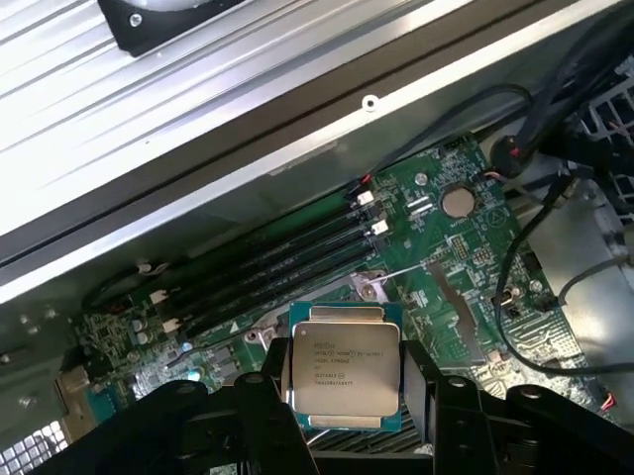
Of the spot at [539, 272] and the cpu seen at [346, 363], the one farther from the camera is the spot at [539, 272].
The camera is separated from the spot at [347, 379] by 13.7 cm.
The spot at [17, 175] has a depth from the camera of 30.0 cm.
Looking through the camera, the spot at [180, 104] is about 29.4 cm away.
